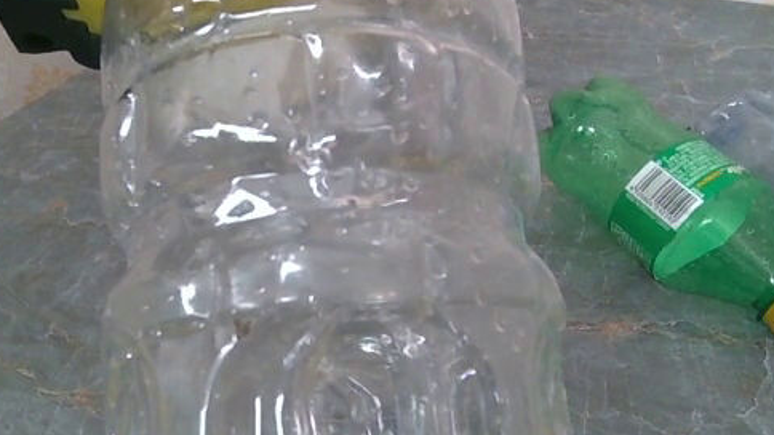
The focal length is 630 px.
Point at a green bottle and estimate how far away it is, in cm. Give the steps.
Position in the image: (698, 218)
Endpoints: (651, 271), (731, 160)
Span in pixels = √((731 - 651)² + (271 - 160)²) = 137 px
Actual span ≈ 6.0 cm
Depth = focal length · actual span / span in pixels = 630 · 6.0 / 137 = 27.6 cm
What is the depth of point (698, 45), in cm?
44.7
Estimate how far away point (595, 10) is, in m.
0.510
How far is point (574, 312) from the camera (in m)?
0.302
